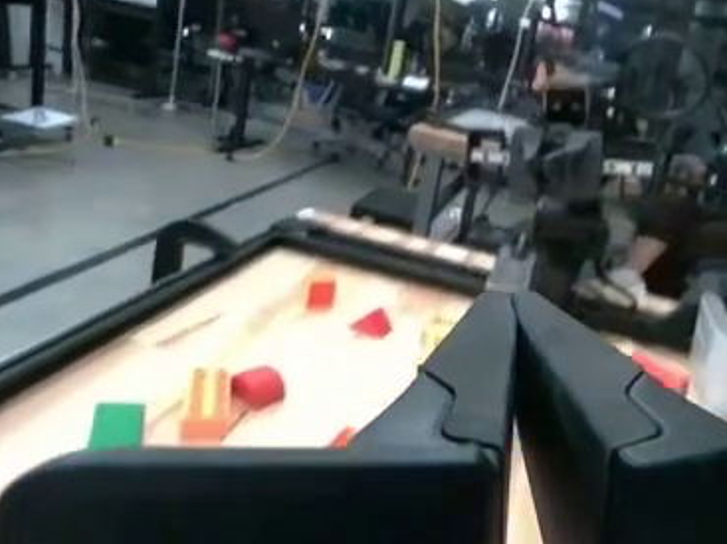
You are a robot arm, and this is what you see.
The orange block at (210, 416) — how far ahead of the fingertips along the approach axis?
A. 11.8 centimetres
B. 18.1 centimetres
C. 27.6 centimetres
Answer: C.
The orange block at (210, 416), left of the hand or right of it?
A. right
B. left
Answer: B.
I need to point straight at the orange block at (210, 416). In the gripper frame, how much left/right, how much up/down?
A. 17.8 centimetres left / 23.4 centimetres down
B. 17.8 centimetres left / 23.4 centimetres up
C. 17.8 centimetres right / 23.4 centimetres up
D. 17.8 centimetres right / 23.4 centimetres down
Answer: A.
